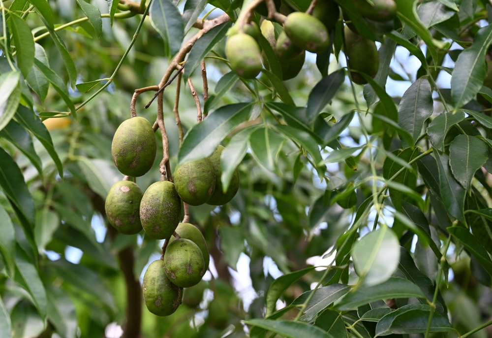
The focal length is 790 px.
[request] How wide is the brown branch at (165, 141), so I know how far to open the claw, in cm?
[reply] 0.7 centimeters
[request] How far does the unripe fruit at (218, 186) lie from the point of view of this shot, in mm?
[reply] 877 millimeters
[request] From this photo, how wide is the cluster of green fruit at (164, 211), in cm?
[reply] 14.0 centimeters
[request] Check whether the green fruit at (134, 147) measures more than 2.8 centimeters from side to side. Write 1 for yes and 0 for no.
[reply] 1
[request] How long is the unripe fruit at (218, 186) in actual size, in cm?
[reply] 6.5 centimeters
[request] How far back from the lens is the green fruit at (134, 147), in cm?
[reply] 88.7 centimeters
